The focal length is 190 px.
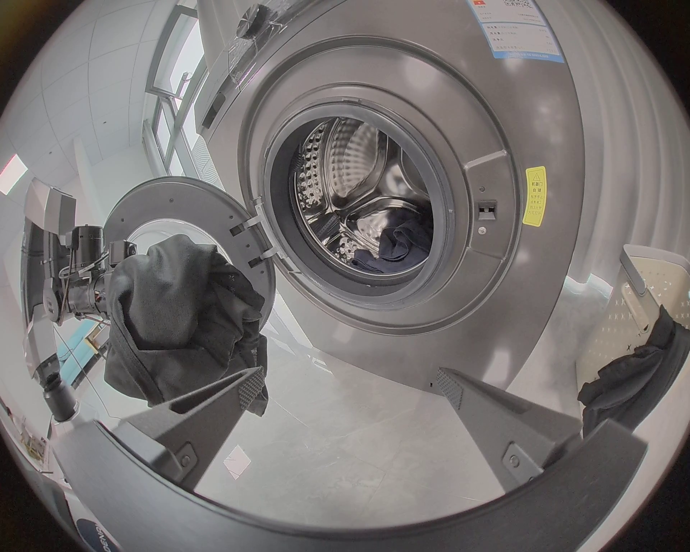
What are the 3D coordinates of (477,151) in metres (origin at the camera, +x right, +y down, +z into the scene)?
(0.118, -0.111, 0.126)

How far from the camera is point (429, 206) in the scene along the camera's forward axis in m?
0.442

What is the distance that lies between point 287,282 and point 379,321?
9.84 inches

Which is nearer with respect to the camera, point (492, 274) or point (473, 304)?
point (492, 274)

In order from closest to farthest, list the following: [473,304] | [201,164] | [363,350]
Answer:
[473,304]
[363,350]
[201,164]

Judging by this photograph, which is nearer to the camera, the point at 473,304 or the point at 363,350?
the point at 473,304

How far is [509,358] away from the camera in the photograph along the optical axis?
0.219 m

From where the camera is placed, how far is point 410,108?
5.30 inches

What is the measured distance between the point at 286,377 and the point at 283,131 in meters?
0.698

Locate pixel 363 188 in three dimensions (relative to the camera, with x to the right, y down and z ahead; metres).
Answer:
(0.053, -0.253, 0.507)

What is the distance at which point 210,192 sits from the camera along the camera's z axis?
0.956 feet

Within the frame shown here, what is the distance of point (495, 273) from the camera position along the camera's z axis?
0.572 ft

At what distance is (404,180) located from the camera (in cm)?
43.0

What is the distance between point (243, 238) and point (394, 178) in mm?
388

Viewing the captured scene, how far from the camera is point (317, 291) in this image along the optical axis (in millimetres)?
415

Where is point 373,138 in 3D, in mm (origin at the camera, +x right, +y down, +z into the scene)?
(73, -357, 414)

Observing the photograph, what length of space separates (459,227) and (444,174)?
0.057 m

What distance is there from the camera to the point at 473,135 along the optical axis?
0.390 ft

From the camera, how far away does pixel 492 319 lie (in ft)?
0.675

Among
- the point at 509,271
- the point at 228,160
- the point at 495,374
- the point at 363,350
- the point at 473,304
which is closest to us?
the point at 509,271

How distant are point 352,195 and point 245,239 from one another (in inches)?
13.78
